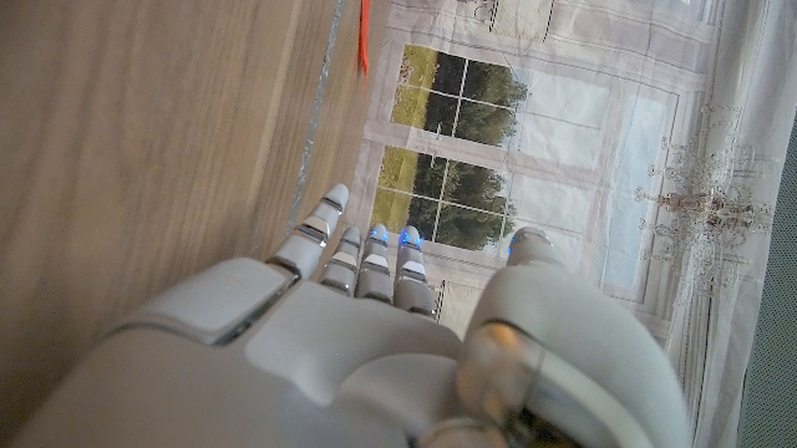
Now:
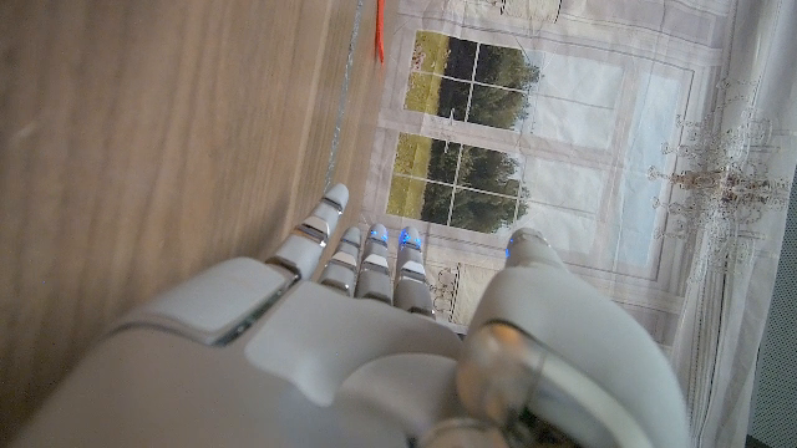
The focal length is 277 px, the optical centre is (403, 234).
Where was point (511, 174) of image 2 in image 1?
[497, 191]
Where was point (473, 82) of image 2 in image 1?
[461, 98]
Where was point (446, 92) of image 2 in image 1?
[434, 106]
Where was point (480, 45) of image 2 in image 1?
[468, 61]
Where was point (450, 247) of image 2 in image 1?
[434, 263]
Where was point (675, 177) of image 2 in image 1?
[661, 199]
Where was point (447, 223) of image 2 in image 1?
[432, 239]
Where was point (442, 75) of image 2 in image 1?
[430, 89]
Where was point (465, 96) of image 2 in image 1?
[452, 111]
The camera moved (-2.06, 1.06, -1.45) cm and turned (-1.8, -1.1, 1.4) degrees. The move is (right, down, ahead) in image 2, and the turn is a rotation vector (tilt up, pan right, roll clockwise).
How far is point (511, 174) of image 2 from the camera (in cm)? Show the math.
Same point in image 1: (497, 191)
Lens distortion: small
Corrected for the turn = (497, 191) rotated by (1.8, 1.1, -1.4) degrees = (502, 179)
Disparity in x = 502 − 511 = -9 px, too small to triangulate
Depth ≈ 54.6 cm
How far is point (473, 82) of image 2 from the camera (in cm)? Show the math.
Same point in image 1: (461, 98)
Lens distortion: small, but non-square pixels can throw off triangulation
Depth ≈ 54.5 cm
